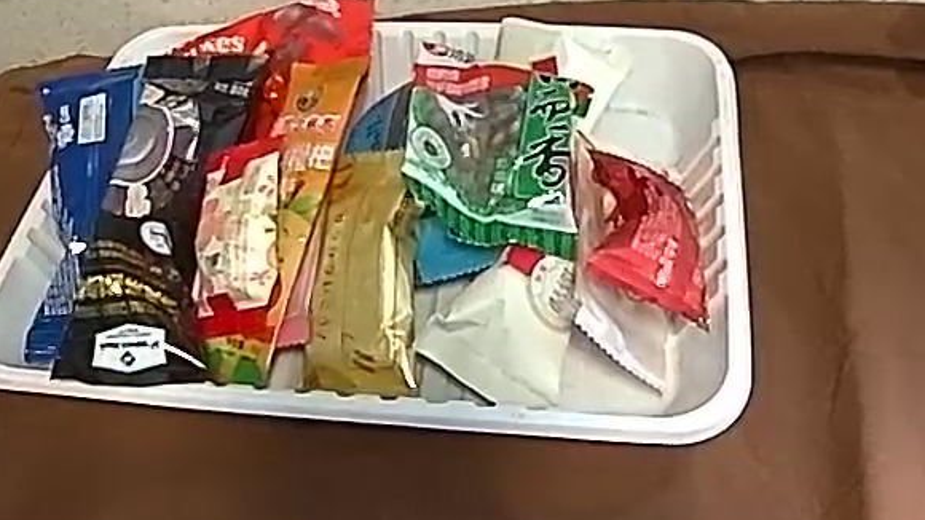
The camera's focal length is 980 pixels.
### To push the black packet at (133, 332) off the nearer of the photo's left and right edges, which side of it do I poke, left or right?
Right.

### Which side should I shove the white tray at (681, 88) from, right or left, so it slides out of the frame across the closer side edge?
Left.

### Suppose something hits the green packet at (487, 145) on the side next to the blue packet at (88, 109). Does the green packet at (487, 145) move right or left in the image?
Right.

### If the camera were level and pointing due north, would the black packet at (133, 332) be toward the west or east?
West.

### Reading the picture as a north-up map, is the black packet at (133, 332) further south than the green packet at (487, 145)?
Yes.

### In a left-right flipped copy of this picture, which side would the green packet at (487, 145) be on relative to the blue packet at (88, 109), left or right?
Left.

